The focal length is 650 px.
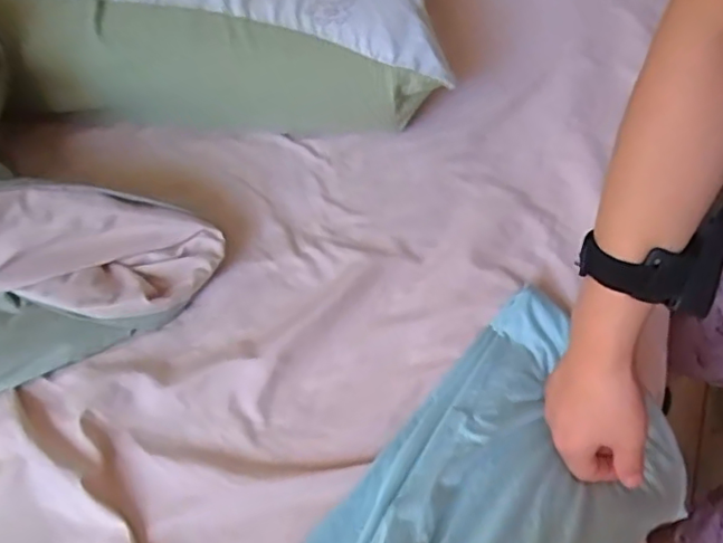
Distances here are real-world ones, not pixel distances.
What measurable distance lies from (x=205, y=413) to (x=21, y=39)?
403mm

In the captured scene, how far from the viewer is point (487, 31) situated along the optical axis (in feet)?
2.327

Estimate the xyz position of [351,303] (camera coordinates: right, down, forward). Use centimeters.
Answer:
(-0.6, 2.5, 54.5)

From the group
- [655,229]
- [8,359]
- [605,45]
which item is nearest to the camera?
[655,229]

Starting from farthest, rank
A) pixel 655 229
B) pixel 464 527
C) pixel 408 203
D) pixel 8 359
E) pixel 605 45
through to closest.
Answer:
1. pixel 605 45
2. pixel 408 203
3. pixel 8 359
4. pixel 464 527
5. pixel 655 229

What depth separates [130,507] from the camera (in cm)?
48.7

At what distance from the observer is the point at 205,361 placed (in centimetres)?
53.4

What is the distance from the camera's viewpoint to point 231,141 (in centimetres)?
64.8

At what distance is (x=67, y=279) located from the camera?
552mm

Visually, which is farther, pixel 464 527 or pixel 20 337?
pixel 20 337

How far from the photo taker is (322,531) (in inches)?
18.28

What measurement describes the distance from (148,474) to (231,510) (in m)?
0.069

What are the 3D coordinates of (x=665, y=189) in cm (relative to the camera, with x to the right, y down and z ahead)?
(17.0, -4.6, 34.7)

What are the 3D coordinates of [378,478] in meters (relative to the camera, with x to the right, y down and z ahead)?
(0.014, 0.146, 0.473)

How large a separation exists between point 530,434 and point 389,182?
265mm

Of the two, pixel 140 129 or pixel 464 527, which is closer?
pixel 464 527

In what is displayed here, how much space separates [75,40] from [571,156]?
0.478 meters

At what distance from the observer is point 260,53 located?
58.3 centimetres

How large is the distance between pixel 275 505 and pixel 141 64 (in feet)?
1.299

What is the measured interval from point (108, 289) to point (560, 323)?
36.3cm

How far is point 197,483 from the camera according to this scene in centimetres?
49.0

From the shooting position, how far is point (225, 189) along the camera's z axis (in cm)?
63.7

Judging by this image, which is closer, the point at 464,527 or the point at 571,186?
the point at 464,527
